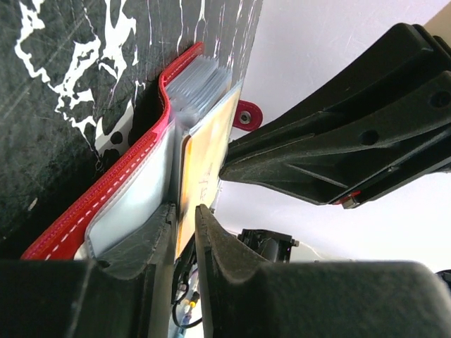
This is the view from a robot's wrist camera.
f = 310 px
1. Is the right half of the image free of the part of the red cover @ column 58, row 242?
yes
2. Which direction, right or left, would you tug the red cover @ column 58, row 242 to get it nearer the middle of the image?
right
